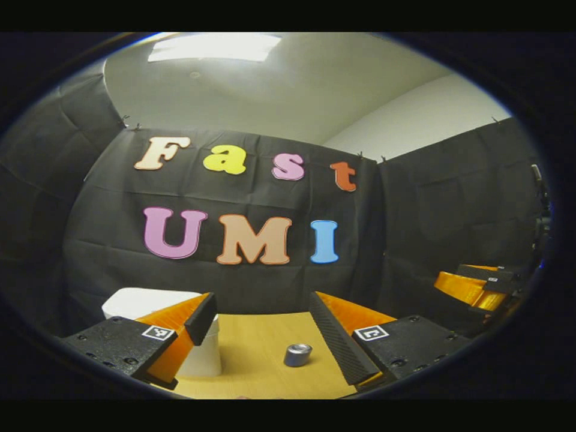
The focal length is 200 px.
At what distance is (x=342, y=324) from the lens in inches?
3.49

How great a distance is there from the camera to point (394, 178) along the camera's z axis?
945 mm

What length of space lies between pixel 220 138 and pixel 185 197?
41.5cm

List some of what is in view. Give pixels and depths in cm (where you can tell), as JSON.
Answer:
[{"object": "white garbage bin", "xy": [140, 300]}, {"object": "small grey pop can", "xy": [297, 353]}, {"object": "wooden desktop", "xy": [260, 335], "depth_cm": 59.4}]

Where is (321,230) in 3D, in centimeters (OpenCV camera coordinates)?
(16.4, 7.7, 91.1)

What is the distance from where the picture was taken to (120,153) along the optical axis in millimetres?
661

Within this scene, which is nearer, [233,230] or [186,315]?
[186,315]

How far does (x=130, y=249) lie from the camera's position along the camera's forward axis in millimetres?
623

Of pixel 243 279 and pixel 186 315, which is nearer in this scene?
pixel 186 315

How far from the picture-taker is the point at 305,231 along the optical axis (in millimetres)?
913

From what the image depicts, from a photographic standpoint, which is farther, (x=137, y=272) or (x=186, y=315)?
(x=137, y=272)

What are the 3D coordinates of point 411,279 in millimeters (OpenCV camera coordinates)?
(604, 336, 723)

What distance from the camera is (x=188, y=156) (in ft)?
2.638

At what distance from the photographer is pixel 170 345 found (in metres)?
0.055

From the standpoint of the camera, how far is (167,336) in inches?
2.25

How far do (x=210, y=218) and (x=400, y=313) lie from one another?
105.5 centimetres

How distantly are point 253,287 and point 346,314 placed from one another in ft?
2.570

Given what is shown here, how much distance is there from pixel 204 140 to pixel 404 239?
1198 millimetres
